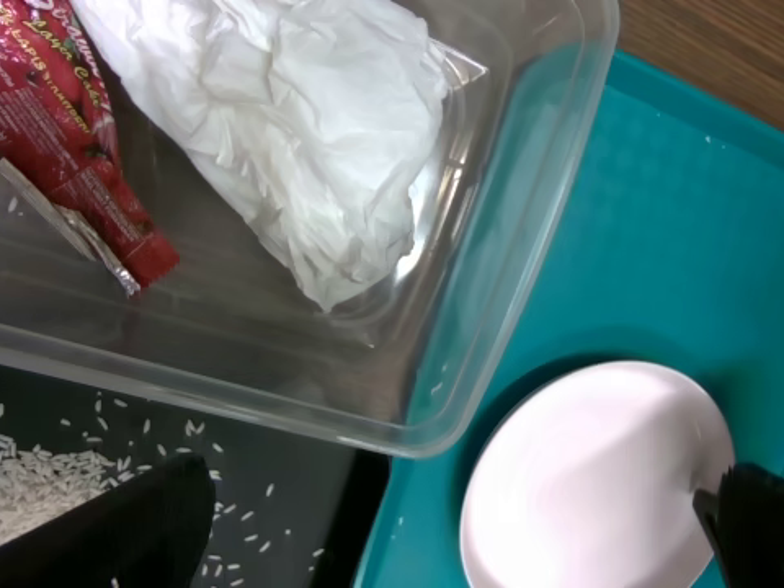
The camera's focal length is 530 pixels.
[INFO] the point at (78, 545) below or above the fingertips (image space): below
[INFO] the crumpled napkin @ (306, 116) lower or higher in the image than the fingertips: higher
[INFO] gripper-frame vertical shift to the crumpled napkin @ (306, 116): 42 mm up
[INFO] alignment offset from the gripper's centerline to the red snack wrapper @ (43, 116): 159 mm to the left, 46 mm up
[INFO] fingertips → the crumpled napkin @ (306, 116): 177 mm
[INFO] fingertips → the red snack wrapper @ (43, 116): 214 mm
